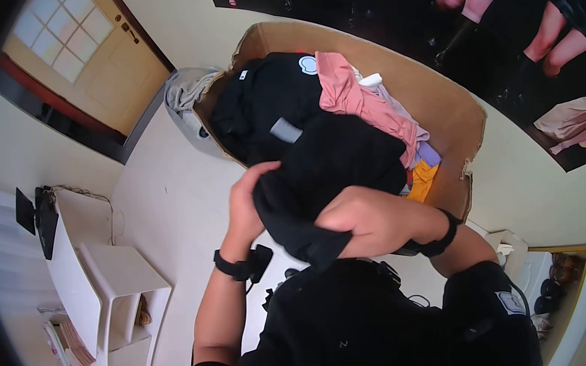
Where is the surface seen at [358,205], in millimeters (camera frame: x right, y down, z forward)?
(59, 20, 205)

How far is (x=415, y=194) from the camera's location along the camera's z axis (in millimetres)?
781

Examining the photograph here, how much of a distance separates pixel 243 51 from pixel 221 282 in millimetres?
709

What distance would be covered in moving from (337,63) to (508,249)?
1.570 meters

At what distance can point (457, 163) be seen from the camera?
71.1 centimetres

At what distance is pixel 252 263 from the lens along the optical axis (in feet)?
1.259

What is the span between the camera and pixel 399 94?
2.284ft

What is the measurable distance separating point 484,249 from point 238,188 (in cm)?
39.0

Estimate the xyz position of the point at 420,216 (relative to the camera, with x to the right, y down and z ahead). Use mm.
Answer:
(133, 36, 217)

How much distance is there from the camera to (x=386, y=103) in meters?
0.635

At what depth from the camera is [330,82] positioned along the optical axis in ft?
1.971

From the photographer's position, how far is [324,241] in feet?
0.665

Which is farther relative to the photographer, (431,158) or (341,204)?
(431,158)

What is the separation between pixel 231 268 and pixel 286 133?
36.5 centimetres

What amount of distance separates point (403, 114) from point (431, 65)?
231mm

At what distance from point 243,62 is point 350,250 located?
760 millimetres

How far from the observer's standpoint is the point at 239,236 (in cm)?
33.9

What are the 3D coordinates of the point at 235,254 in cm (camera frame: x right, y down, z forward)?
(-9.1, 10.7, 33.8)

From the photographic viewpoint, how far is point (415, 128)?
658 mm
